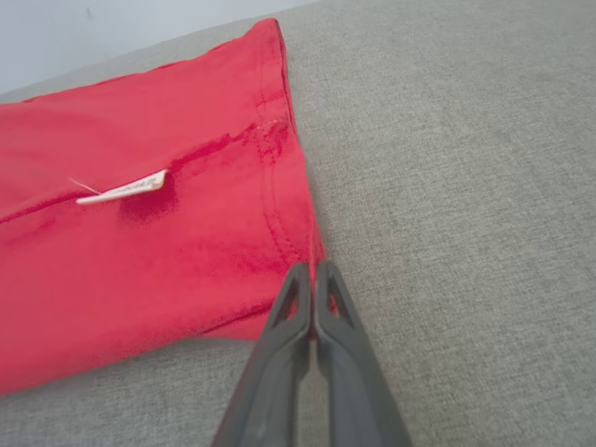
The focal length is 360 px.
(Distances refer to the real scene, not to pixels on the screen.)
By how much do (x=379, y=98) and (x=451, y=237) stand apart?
8.8 cm

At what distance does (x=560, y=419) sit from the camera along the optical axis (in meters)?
0.084

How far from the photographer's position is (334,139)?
0.542 ft

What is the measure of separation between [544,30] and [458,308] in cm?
17.8

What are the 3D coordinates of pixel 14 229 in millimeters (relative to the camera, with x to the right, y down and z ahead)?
(-124, 3, 164)

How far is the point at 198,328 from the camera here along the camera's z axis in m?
0.117

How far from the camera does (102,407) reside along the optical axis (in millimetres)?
115

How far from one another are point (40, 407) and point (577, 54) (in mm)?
274

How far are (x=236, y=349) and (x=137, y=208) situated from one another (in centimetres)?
7.9

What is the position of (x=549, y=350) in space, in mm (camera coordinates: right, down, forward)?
(70, 36, 95)

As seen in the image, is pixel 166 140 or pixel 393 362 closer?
pixel 393 362

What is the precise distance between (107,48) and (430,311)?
588 millimetres

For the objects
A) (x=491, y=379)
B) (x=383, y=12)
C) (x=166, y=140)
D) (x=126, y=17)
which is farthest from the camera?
(x=126, y=17)

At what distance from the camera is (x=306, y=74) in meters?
0.206

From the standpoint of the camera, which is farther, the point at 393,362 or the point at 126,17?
the point at 126,17

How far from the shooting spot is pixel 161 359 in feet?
0.390

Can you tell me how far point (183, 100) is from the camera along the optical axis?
0.666ft

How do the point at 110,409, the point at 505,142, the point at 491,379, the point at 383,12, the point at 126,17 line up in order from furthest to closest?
the point at 126,17 → the point at 383,12 → the point at 505,142 → the point at 110,409 → the point at 491,379

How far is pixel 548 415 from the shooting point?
8.5 centimetres

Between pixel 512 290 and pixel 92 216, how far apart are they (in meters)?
0.165

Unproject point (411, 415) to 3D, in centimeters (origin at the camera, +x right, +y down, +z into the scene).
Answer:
(3.0, 5.2, 9.3)

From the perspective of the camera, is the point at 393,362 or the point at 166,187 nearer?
the point at 393,362

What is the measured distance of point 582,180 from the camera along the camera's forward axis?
12.6 centimetres
